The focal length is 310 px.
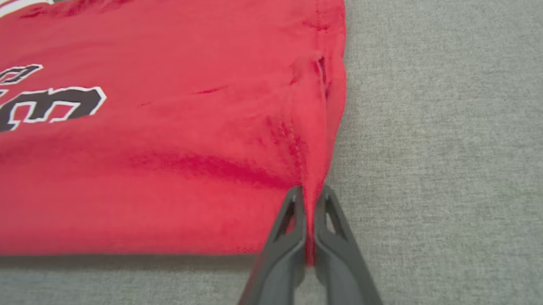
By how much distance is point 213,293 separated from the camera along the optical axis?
12.3 cm

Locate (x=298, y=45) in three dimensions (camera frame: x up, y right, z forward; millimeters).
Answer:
(63, 16, 185)

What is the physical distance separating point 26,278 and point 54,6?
242 millimetres

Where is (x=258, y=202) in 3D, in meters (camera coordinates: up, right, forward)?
(-0.020, -0.005, 0.122)

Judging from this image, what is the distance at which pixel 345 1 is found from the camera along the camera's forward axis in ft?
0.746

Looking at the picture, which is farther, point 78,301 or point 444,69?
point 444,69

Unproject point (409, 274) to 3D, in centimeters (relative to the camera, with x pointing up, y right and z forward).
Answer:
(-4.6, 5.2, 11.0)

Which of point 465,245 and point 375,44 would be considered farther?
point 375,44

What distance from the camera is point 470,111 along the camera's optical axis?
0.145 metres

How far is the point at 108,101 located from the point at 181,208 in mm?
93

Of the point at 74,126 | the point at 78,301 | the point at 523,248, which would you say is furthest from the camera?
the point at 74,126

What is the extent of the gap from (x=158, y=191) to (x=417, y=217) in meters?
0.109

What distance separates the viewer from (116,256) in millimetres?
141

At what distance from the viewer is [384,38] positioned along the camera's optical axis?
19.2 centimetres

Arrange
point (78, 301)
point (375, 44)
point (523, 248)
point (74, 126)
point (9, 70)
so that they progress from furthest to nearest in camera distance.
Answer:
point (9, 70), point (375, 44), point (74, 126), point (78, 301), point (523, 248)

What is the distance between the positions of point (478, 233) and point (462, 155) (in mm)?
37

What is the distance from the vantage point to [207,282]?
0.413 ft

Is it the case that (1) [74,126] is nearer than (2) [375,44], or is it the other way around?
(1) [74,126]

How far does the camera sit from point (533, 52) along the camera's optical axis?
6.42 inches

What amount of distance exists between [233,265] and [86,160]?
8.8 centimetres

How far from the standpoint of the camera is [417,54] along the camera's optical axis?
0.177 metres

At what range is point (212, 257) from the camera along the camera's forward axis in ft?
0.428
